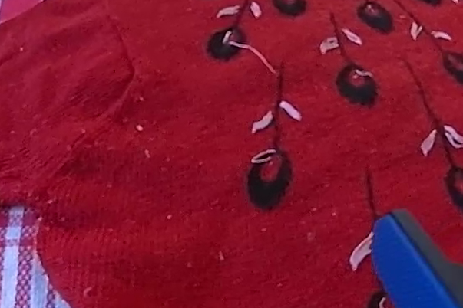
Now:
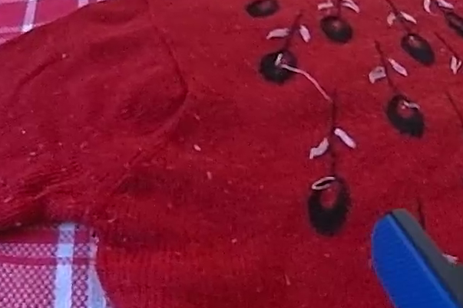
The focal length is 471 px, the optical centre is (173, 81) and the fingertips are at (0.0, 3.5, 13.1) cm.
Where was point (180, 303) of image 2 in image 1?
[106, 278]
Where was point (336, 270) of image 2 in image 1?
[273, 245]
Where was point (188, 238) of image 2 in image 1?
[124, 216]
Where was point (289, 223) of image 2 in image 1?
[226, 198]
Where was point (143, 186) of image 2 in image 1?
[84, 168]
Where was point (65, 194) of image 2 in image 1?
[13, 179]
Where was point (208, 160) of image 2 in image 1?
[149, 139]
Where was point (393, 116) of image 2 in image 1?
[344, 86]
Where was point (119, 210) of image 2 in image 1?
[59, 191]
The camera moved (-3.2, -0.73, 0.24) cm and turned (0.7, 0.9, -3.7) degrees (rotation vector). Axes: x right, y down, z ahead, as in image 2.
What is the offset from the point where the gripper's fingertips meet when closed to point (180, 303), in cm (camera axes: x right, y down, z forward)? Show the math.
In image 1: (106, 278)
Lens distortion: large, but it mostly cancels out here
With the camera's turn undone = (106, 278) rotated by (-0.7, -0.9, 3.7) degrees = (85, 280)
Shift in x = 85 - 180 = -95 px
Pixels from centre = 85 - 173 = -88 px
Depth = (focal length * move right - pixels from centre * move ahead) / shift = (471 * (-3.2) - (-88) * 0.24) / (-95) = (-1507.2 - (-21.12)) / (-95) = -1486.08 / (-95) = 15.6 cm
Right of the camera: about 0.3 cm
Down from the camera: about 8.0 cm
Offset = (right, down, depth) - fingertips = (0.3, 8.0, 15.6) - (0.0, 3.5, 13.1) = (0.3, 4.5, 2.5) cm
Between the fingers? no
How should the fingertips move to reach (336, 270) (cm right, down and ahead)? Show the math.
In image 1: (273, 245)
Lens distortion: too large to triangulate
Depth by eye: about 16.2 cm
Right of the camera: about 6.3 cm
Down from the camera: about 7.3 cm
Offset = (right, down, depth) - fingertips = (6.3, 7.3, 16.2) - (0.0, 3.5, 13.1) = (6.3, 3.8, 3.1) cm
Between the fingers? no
